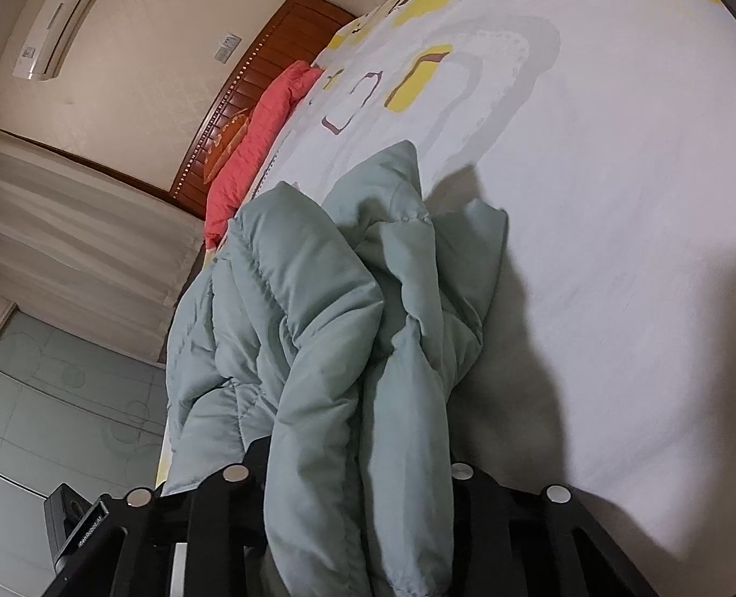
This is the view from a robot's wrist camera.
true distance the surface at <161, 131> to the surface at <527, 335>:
79.0 in
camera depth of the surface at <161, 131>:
55.3 in
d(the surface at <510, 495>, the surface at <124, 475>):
95.2 in
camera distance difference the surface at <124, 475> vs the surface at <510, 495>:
56.1 in
